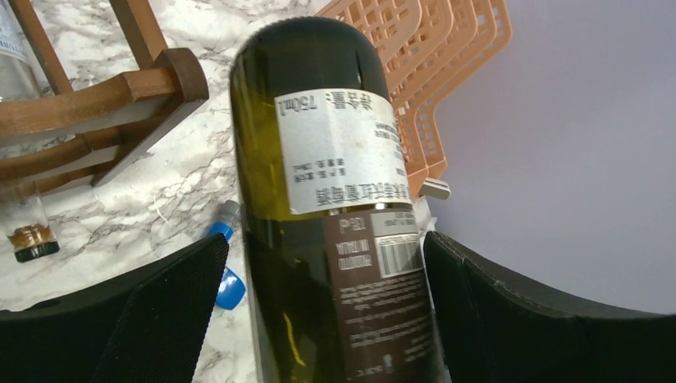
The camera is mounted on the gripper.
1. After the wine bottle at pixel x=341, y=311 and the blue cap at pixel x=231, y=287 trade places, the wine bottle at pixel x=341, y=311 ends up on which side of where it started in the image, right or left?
Left
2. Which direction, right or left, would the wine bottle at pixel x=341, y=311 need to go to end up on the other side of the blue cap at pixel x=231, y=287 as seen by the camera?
Left
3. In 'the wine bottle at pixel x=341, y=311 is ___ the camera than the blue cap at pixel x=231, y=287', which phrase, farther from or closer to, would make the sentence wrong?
Farther from
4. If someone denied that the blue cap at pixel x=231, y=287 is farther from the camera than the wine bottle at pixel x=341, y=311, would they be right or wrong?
Wrong
